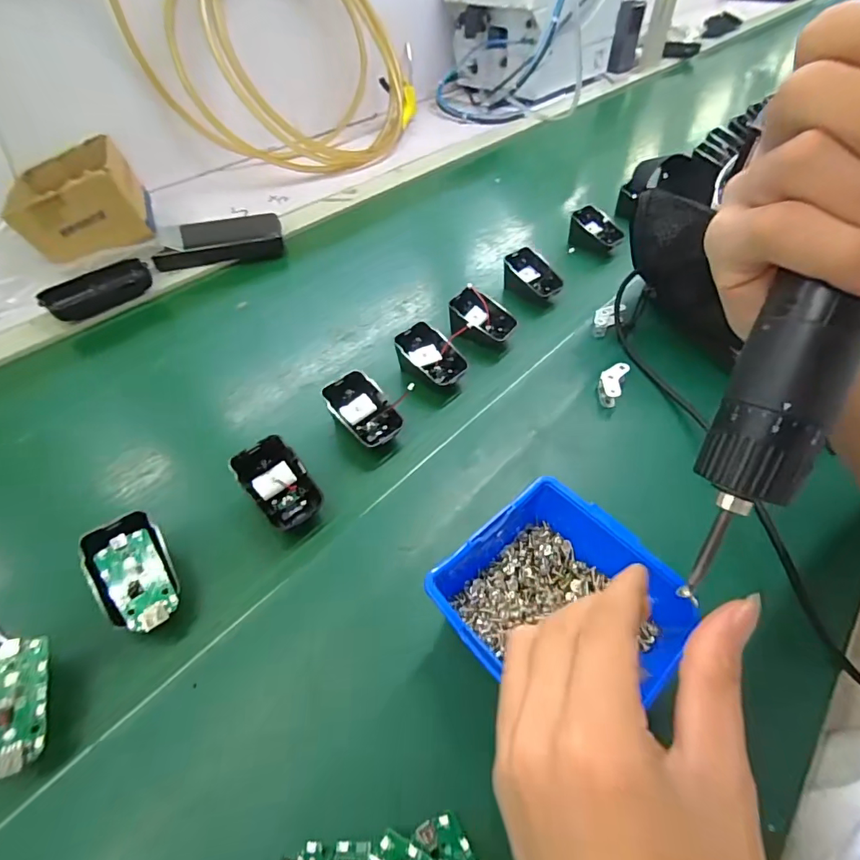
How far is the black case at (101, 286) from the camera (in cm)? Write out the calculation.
Edge pixels: (41, 307), (147, 266)
Actual size ≈ 13.0 cm
Size in pixels = √((147 − 41)² + (307 − 266)²) = 114 px
Focal length ≈ 470 px
Depth = focal length × actual size ÷ size in pixels = 470 × 13.0 ÷ 114 = 53.6 cm
